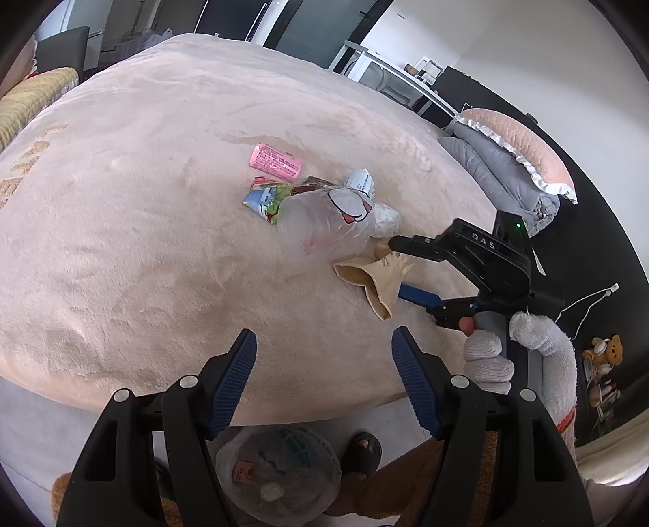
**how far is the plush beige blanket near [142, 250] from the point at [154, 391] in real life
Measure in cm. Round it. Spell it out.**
eleven centimetres

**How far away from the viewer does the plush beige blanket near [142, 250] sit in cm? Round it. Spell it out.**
sixteen centimetres

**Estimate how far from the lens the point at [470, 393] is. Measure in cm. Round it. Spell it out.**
seven centimetres

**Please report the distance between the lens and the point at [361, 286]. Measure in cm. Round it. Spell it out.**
twenty-six centimetres

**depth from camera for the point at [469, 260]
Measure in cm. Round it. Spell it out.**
eighteen centimetres

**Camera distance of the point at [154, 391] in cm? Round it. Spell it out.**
twelve centimetres

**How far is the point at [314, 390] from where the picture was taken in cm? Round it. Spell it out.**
eighteen centimetres

